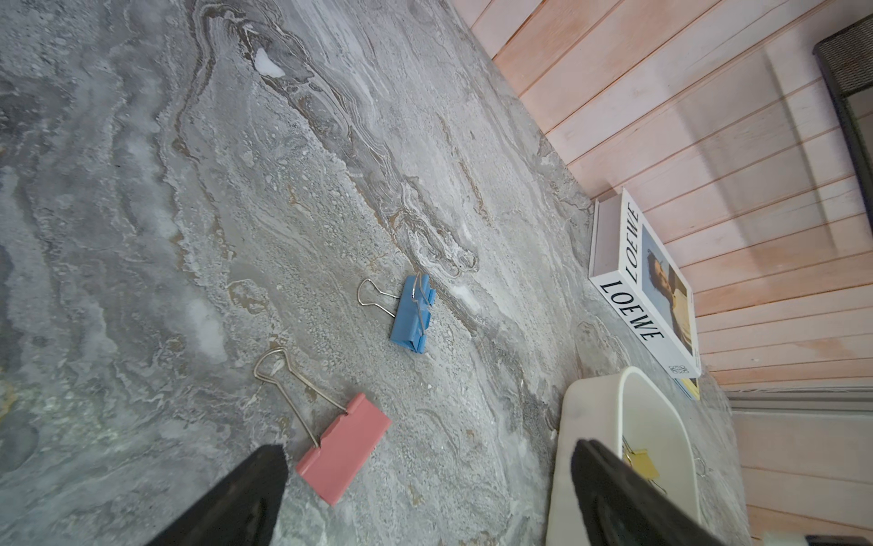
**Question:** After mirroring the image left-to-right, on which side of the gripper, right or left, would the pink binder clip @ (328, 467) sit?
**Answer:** right

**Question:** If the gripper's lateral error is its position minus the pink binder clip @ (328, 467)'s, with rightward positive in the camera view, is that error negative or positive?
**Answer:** positive

